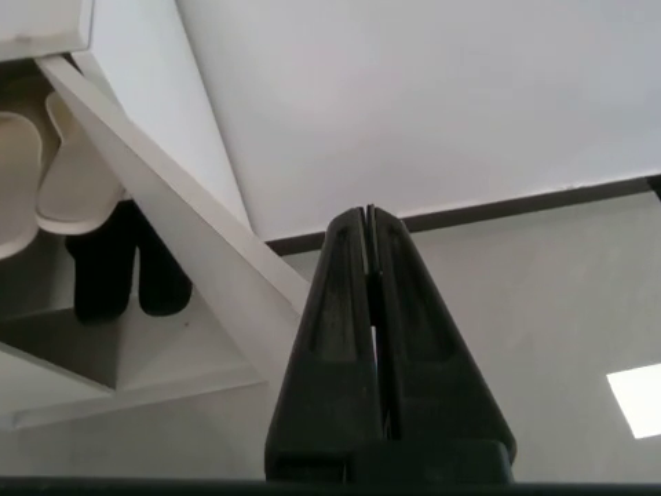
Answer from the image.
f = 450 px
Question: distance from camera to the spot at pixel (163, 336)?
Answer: 91.2 centimeters

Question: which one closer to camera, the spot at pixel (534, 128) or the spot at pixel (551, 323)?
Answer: the spot at pixel (534, 128)

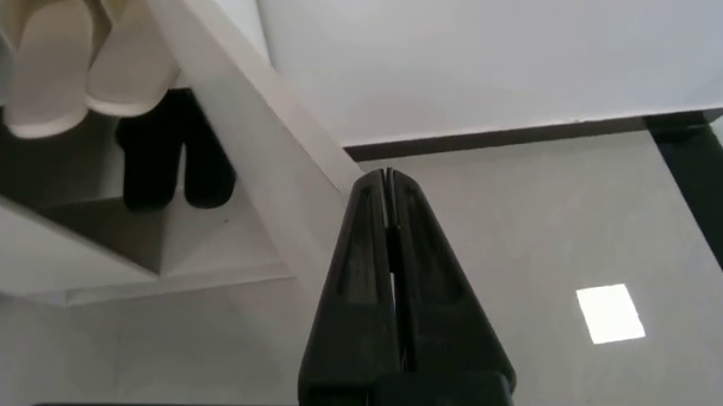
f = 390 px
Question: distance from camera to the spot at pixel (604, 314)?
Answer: 92.3 centimeters

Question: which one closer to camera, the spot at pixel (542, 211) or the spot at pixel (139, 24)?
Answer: the spot at pixel (139, 24)

